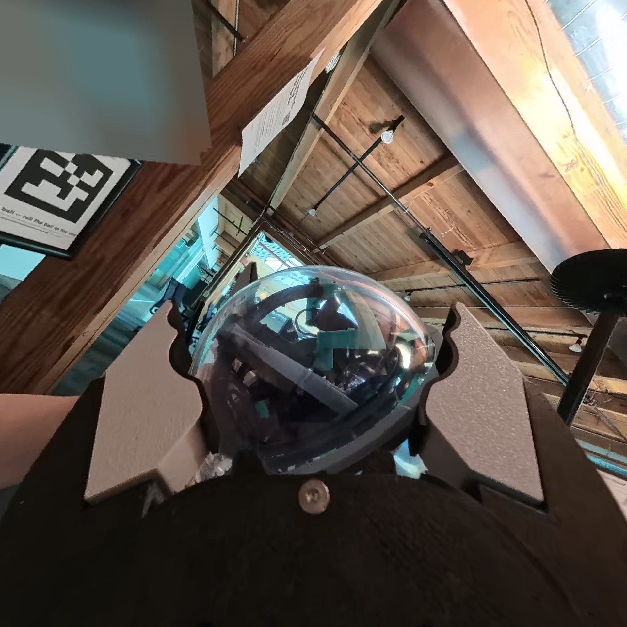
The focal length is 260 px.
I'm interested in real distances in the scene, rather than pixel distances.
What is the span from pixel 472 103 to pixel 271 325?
6.919ft

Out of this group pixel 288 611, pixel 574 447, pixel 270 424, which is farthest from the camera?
pixel 270 424

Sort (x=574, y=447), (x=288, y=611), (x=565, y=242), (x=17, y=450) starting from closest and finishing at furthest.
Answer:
(x=288, y=611), (x=574, y=447), (x=17, y=450), (x=565, y=242)

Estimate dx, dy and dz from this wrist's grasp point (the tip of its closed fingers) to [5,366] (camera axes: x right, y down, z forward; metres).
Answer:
(-0.761, 0.145, 0.497)

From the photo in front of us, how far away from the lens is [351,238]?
4.949m

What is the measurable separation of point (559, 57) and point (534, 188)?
72.9 cm

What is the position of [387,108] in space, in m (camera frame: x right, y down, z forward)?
(0.713, -1.973, 2.537)

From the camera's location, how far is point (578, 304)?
3.594ft

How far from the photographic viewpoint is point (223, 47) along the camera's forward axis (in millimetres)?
2817

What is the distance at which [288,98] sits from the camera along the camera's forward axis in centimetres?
91.9

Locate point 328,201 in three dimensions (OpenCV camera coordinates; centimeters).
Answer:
(24.5, -188.0, 443.6)

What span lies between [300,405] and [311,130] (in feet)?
11.483

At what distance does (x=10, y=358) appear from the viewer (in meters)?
0.653

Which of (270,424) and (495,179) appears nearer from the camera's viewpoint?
(270,424)

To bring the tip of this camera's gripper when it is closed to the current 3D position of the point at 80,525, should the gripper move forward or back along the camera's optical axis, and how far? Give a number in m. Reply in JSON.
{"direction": "back", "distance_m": 0.104}

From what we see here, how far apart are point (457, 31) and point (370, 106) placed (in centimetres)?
139.5

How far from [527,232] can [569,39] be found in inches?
46.62

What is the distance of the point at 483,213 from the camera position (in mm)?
2890

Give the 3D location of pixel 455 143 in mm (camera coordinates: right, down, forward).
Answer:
(941, -1123, 1741)

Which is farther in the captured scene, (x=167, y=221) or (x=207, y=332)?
(x=167, y=221)

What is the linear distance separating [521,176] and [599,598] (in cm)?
240.9

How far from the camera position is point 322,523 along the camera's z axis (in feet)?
0.151

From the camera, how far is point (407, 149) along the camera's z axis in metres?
2.778

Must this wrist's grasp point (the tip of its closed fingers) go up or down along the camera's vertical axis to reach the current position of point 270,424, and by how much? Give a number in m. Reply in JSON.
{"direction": "down", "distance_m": 0.063}

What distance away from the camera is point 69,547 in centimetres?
4.6

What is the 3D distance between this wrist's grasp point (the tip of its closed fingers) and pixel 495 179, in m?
2.272

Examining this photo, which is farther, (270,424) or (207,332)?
(207,332)
